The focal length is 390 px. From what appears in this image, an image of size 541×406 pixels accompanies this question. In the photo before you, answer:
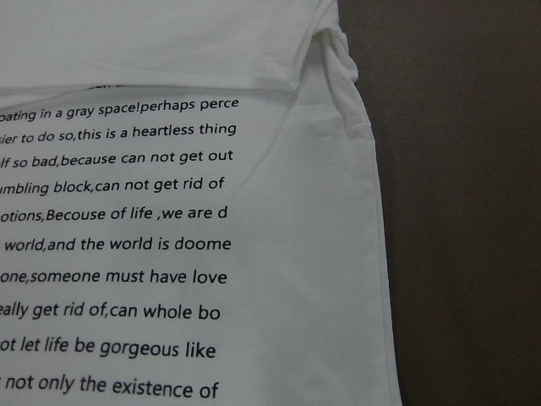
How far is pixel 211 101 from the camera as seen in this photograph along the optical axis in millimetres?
306

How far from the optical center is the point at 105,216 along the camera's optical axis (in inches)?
11.06

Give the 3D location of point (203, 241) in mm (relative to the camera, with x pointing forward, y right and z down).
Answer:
(265, -46, 27)

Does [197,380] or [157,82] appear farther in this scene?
[157,82]

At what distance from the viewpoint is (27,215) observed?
289mm

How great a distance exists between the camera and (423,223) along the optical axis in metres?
0.253

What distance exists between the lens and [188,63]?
12.61 inches

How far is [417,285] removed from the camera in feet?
0.786

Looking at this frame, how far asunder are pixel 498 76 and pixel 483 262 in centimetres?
14.2

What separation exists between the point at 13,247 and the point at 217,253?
0.151 metres

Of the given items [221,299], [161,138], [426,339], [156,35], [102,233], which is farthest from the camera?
[156,35]

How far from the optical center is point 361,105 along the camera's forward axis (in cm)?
28.4

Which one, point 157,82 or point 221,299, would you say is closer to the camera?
point 221,299

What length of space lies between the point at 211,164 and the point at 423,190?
148mm

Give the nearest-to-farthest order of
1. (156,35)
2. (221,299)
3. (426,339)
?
(426,339) < (221,299) < (156,35)

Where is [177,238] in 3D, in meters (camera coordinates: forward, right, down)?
(0.268, -0.065, 0.025)

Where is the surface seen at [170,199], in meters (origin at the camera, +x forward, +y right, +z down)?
(0.279, -0.072, -0.002)

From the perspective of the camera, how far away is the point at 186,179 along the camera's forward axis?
0.929 feet

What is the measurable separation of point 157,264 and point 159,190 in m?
0.054

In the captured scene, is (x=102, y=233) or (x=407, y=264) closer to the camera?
(x=407, y=264)

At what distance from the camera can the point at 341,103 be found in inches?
11.35

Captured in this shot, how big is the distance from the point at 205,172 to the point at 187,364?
12.9cm

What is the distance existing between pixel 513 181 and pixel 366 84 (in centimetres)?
12.3
